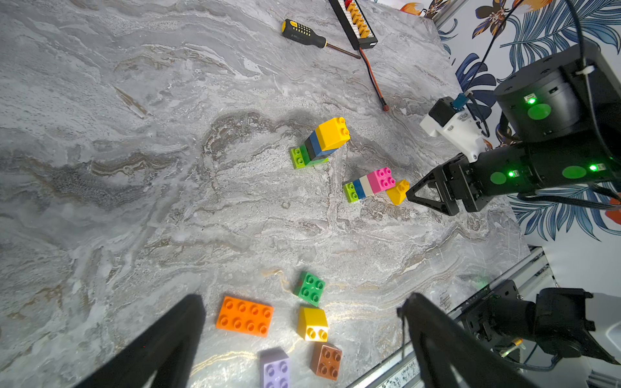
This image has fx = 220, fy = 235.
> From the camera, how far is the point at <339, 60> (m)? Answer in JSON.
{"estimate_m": 0.471}
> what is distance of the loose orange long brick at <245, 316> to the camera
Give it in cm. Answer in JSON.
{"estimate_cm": 26.3}
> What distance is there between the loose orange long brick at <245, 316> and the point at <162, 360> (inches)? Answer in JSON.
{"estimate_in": 8.5}
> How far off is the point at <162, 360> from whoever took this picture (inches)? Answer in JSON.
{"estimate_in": 2.8}
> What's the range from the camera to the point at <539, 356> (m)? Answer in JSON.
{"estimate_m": 0.383}
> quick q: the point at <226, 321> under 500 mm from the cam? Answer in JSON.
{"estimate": true}
